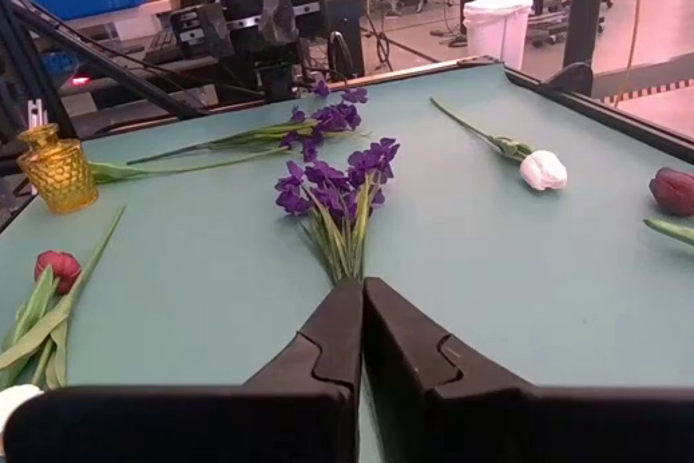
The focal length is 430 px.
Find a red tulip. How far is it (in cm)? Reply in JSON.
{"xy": [62, 261], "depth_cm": 38.2}
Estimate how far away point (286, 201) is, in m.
0.42
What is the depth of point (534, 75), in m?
0.63
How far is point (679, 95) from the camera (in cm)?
230.6
